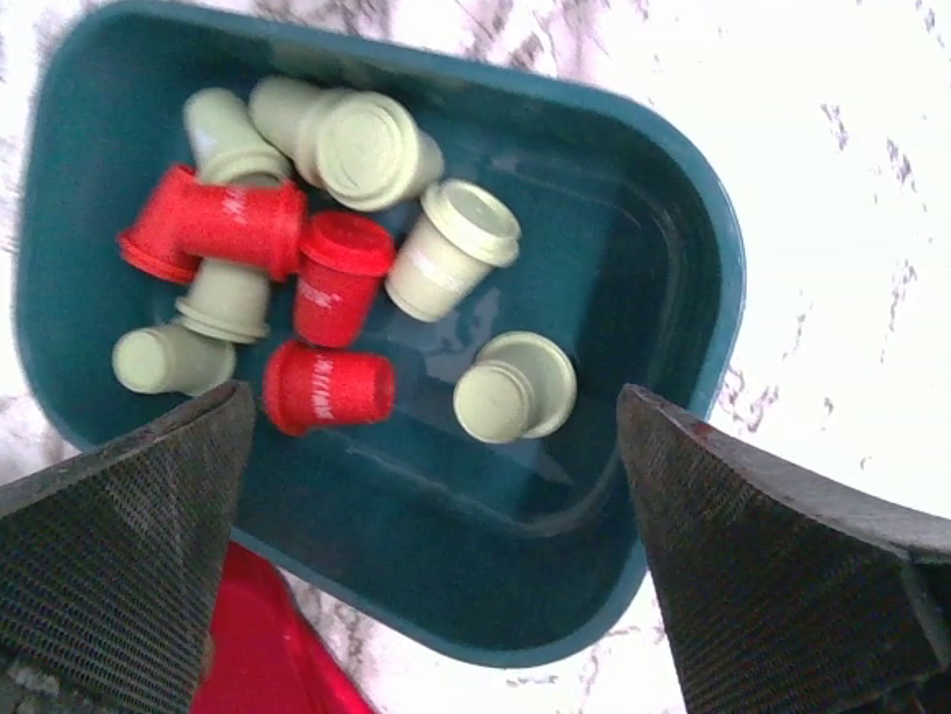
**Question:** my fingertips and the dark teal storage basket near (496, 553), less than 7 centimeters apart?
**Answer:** No

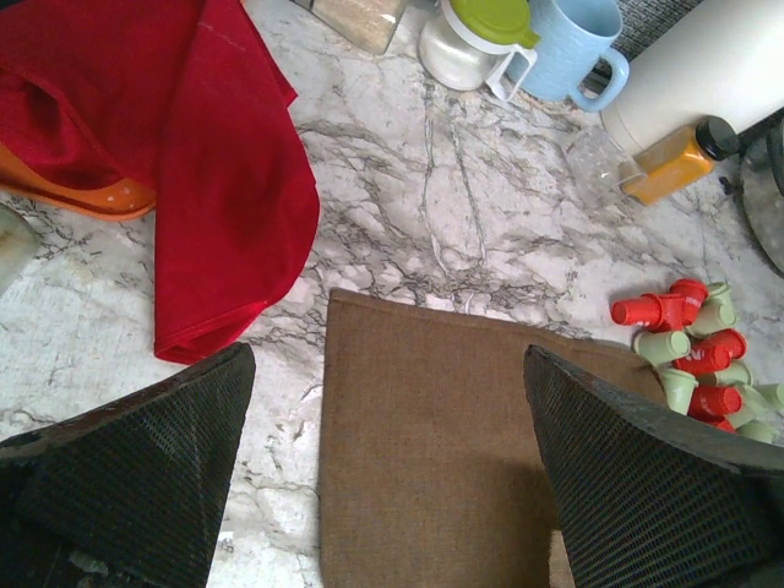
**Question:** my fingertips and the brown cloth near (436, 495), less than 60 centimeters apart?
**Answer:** Yes

